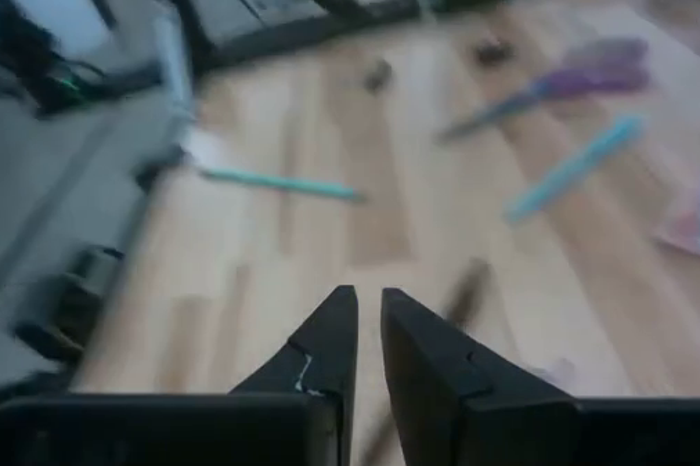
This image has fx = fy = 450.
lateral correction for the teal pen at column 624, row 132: Right.
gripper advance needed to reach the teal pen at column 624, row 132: 239mm.
